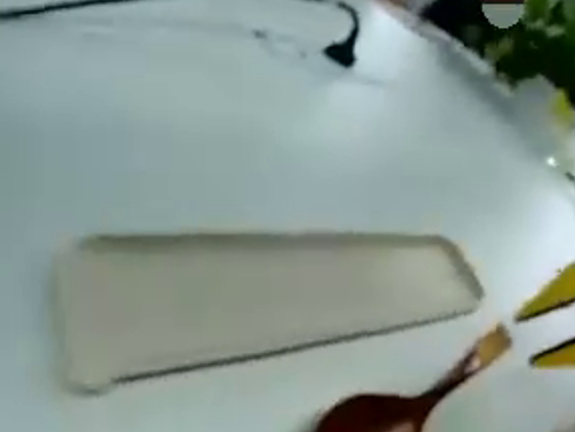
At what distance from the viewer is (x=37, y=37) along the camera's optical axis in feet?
0.73

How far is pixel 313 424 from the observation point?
14.2 centimetres

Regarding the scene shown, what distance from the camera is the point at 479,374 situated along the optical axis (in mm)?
205

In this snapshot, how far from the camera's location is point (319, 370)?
161 mm

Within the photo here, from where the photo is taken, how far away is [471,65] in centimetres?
108.2

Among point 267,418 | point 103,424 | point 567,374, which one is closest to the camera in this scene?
point 103,424

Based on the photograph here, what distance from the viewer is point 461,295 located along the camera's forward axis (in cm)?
24.8

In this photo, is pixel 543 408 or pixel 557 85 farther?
pixel 557 85

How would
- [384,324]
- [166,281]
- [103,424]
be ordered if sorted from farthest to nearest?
[384,324]
[166,281]
[103,424]

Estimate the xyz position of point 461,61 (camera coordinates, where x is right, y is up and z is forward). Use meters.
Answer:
(0.433, 0.425, 0.997)

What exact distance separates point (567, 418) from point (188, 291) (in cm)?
26.6

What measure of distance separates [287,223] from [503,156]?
475 mm

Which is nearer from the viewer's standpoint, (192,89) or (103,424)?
(103,424)

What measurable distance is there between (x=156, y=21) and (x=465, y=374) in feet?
1.09

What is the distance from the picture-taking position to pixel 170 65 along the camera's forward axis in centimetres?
26.7

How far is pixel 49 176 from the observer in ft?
0.53

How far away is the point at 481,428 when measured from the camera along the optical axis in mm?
178

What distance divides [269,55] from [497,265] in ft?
0.86

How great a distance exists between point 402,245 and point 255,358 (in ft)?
0.44

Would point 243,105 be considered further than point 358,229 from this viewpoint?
Yes

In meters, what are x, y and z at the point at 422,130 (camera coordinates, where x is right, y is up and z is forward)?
(0.136, 0.093, 0.418)

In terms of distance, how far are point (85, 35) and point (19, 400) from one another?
239 mm

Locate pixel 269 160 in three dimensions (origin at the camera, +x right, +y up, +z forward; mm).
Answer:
(-11, 32, 243)
